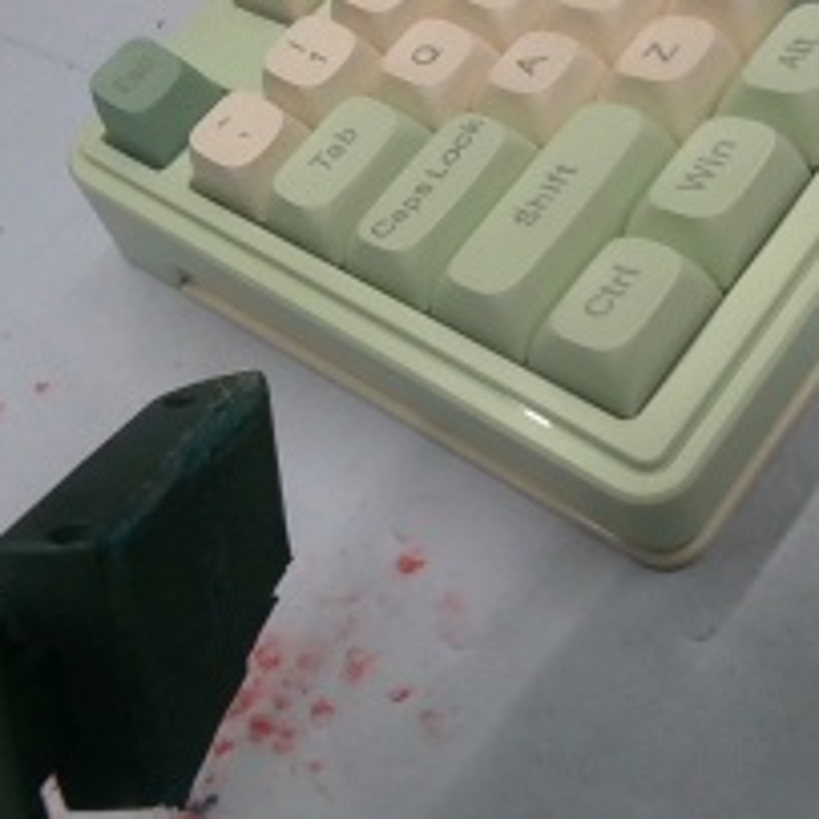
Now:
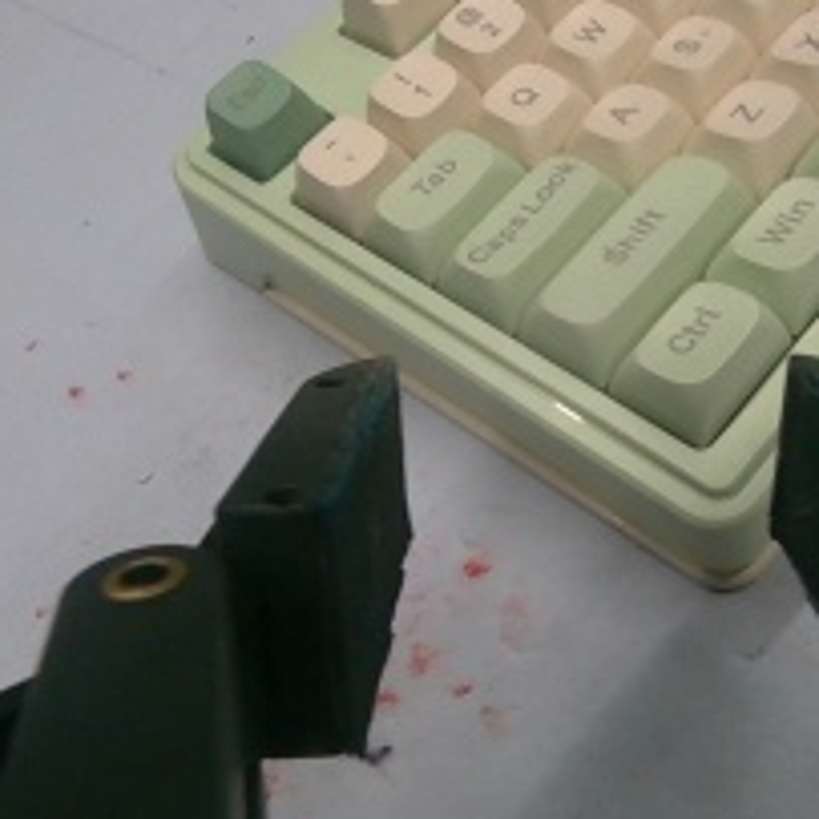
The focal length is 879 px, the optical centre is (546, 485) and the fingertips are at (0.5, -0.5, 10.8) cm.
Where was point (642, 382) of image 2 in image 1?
[560, 351]
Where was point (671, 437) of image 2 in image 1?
[596, 409]
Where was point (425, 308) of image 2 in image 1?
[334, 291]
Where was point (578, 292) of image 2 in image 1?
[488, 260]
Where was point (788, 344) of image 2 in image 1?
[718, 298]
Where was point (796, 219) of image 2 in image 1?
[717, 162]
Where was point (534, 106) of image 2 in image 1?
[437, 64]
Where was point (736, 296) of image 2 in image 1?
[655, 250]
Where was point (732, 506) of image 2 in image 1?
[664, 479]
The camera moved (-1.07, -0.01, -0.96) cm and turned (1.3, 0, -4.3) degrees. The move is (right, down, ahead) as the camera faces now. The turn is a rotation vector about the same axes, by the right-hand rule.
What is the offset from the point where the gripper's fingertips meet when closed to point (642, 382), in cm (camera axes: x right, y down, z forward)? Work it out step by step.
In image 1: (560, 351)
Lens distortion: small
Without the rotation = (560, 351) rotated by (-1.3, 0, 4.3) degrees = (569, 373)
Shift in x = 569 - 642 = -73 px
Pixels from centre = 569 - 546 = 23 px
Depth = (focal length * move right - pixels from centre * move ahead) / shift = (879 * (-1.07) - 23 * (-0.96)) / (-73) = (-940.53 - (-22.08)) / (-73) = -918.45 / (-73) = 12.6 cm
Right of the camera = (x - centre x) * depth / focal length = (642 - 546) * 12.6 / 879 = 1.4 cm
Down from the camera = (y - centre y) * depth / focal length = (382 - 485) * 12.6 / 879 = -1.5 cm
From the fingertips = (right, down, depth) - fingertips = (1.4, -1.5, 12.6) - (0.5, -0.5, 10.8) = (0.9, -1.0, 1.8) cm
Between the fingers? no
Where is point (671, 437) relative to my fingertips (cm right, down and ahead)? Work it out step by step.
In image 1: (596, 409)
Lens distortion: small
Without the rotation = (596, 409) rotated by (-1.3, 0, 4.3) degrees = (601, 433)
Shift in x = 601 - 671 = -70 px
Pixels from centre = 601 - 546 = 55 px
Depth = (focal length * move right - pixels from centre * move ahead) / shift = (879 * (-1.07) - 55 * (-0.96)) / (-70) = (-940.53 - (-52.8)) / (-70) = -887.73 / (-70) = 12.7 cm
Right of the camera = (x - centre x) * depth / focal length = (671 - 546) * 12.7 / 879 = 1.8 cm
Down from the camera = (y - centre y) * depth / focal length = (437 - 485) * 12.7 / 879 = -0.7 cm
From the fingertips = (right, down, depth) - fingertips = (1.8, -0.7, 12.7) - (0.5, -0.5, 10.8) = (1.3, -0.2, 1.9) cm
Between the fingers? no
